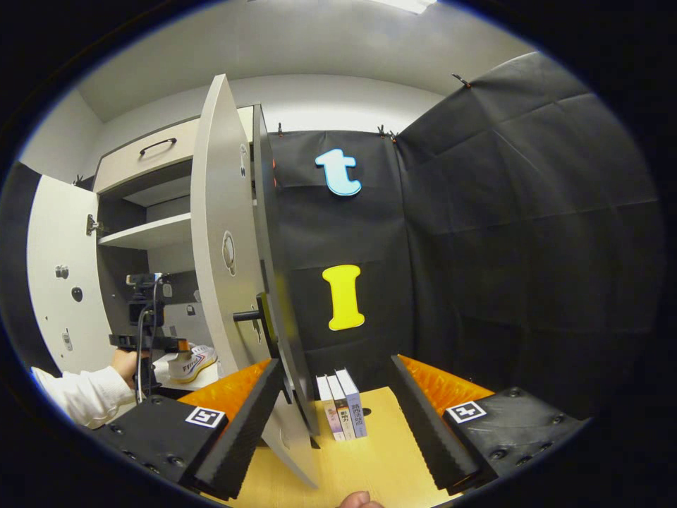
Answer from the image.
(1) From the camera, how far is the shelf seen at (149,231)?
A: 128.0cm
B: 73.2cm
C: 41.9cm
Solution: C
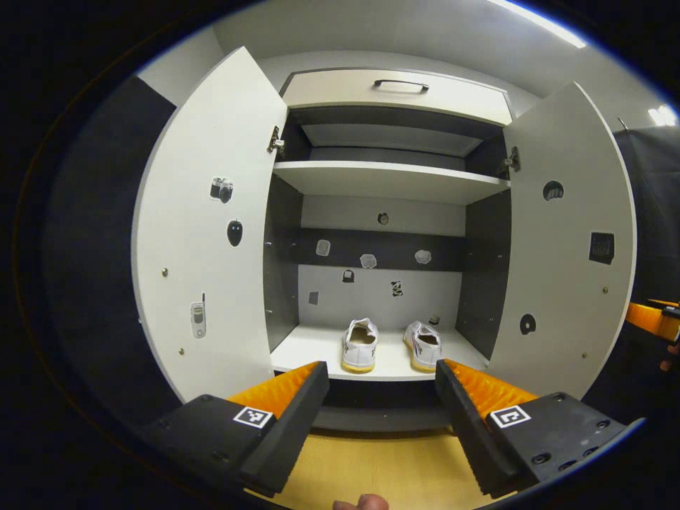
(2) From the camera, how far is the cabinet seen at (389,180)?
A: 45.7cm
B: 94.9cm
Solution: A
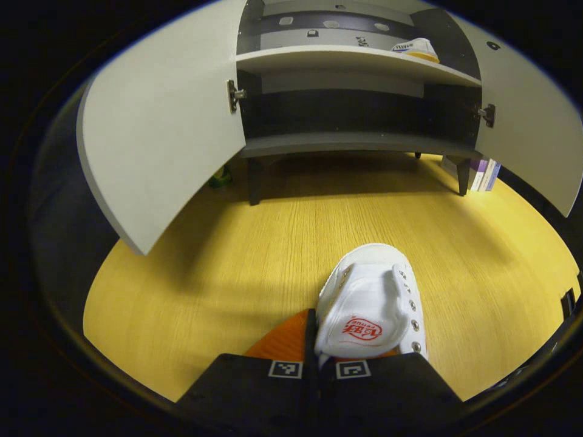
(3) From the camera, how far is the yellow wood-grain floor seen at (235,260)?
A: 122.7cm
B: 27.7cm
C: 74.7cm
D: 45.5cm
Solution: B
